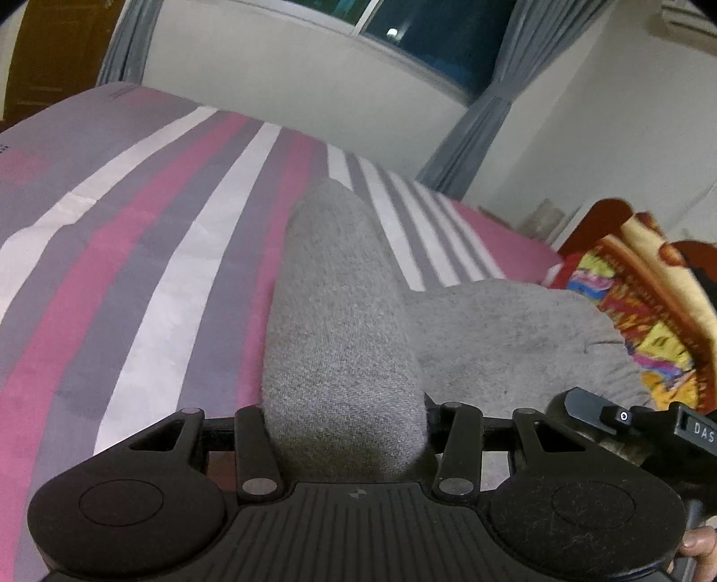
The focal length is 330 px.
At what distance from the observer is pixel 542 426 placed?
0.083 metres

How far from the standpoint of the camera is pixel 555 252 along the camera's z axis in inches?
53.36

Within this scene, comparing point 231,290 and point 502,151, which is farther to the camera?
point 502,151

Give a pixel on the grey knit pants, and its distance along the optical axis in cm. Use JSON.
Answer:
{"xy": [345, 314], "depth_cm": 12.3}

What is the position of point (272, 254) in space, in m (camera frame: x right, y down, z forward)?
(-0.109, -0.063, 0.407)

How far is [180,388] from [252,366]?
0.227 ft

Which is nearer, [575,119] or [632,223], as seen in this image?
[632,223]

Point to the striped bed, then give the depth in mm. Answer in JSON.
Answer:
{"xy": [135, 251], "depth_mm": 298}

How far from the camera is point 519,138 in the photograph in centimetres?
155.5

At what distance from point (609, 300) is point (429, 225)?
48.6 centimetres

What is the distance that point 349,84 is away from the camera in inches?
52.83

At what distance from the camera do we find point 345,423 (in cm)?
9.8

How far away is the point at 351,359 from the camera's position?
0.362 feet

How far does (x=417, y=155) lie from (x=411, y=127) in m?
0.163

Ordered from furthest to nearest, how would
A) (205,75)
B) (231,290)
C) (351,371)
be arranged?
(205,75) > (231,290) > (351,371)

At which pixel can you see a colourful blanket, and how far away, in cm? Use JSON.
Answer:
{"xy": [641, 314], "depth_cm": 55.2}

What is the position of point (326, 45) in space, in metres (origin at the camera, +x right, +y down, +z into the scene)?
(-0.153, -1.201, 1.193)

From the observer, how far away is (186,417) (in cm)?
8.5

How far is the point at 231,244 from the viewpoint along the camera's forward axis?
0.382 metres

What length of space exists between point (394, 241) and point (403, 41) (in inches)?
53.49
